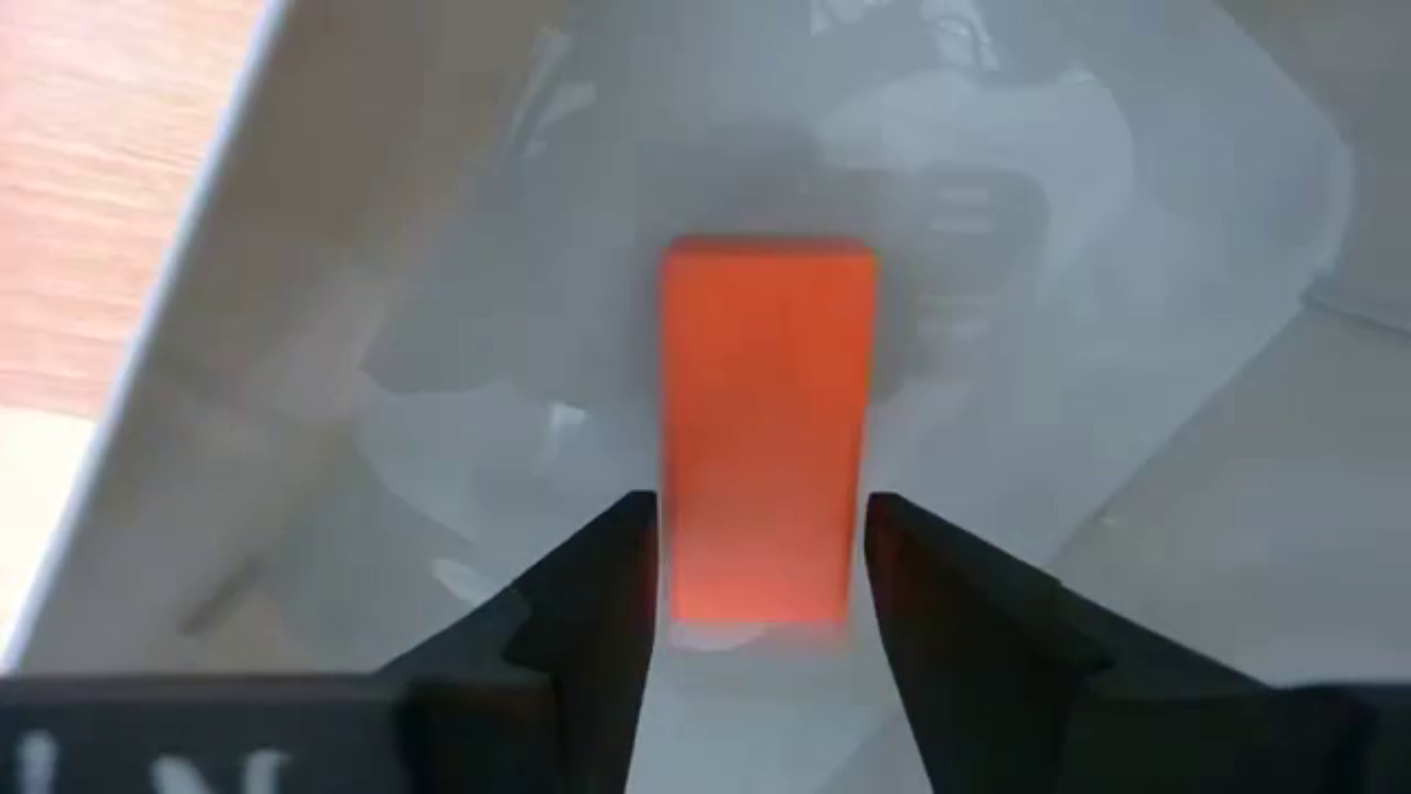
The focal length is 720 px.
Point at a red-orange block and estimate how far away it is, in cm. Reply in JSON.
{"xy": [768, 420], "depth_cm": 9.6}
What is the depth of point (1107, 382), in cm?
12.3
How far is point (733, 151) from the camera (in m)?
0.111
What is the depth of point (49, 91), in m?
0.109
